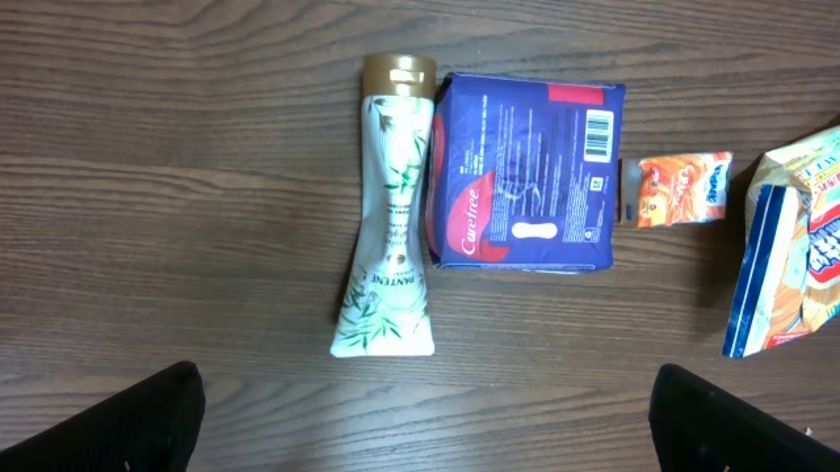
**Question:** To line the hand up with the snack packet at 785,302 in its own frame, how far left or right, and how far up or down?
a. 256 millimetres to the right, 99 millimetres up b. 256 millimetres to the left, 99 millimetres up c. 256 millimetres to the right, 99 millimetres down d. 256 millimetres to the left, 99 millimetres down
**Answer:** c. 256 millimetres to the right, 99 millimetres down

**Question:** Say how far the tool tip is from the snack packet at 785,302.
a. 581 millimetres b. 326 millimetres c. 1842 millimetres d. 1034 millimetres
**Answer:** b. 326 millimetres

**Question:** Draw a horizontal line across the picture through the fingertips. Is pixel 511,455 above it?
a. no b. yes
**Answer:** a. no

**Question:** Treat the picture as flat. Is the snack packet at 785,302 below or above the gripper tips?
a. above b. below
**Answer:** a. above

